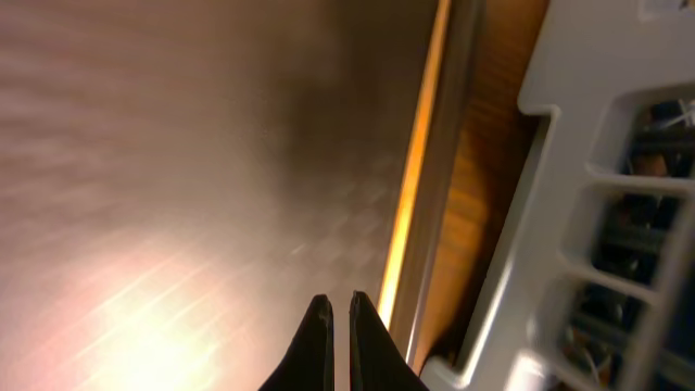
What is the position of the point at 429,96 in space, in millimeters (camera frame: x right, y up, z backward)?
(47, 54, -194)

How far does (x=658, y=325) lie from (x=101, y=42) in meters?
0.246

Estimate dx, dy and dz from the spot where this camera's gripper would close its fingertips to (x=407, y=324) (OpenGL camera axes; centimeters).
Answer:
(3.7, -4.0, -10.6)

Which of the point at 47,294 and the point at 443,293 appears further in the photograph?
the point at 443,293

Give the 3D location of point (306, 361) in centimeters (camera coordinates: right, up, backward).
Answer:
(-0.7, -3.0, -6.4)

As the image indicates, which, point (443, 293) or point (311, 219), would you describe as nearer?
point (311, 219)

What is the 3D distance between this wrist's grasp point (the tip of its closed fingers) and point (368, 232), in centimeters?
9.9

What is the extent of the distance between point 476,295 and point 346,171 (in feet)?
0.362

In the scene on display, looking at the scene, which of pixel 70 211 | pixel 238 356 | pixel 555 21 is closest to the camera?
pixel 70 211

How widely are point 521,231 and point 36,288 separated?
232mm

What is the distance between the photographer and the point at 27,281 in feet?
0.518

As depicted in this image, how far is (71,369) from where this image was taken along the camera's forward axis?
16.5 cm

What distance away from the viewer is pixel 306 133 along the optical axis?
0.181 meters

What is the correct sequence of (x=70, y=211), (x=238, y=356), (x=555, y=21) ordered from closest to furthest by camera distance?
(x=70, y=211) → (x=238, y=356) → (x=555, y=21)

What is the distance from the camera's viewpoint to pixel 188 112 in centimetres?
16.8

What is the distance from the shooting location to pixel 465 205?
20.5 centimetres

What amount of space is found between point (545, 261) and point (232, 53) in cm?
17.8

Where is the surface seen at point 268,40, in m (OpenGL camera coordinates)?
(-0.037, 0.076, -0.173)

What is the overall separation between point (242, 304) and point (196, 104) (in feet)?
0.335

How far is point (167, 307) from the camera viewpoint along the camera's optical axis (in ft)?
0.565

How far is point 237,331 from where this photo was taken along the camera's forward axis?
0.593ft

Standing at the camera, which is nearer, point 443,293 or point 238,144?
point 238,144

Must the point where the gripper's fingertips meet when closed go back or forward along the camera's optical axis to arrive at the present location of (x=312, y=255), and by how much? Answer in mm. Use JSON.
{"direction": "forward", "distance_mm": 91}

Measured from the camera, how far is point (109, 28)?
0.517 feet

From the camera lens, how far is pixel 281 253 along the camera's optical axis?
0.183 meters

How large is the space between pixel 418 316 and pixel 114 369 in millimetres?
158

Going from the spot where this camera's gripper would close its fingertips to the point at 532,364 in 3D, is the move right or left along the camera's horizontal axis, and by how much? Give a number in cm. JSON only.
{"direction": "right", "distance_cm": 8.5}
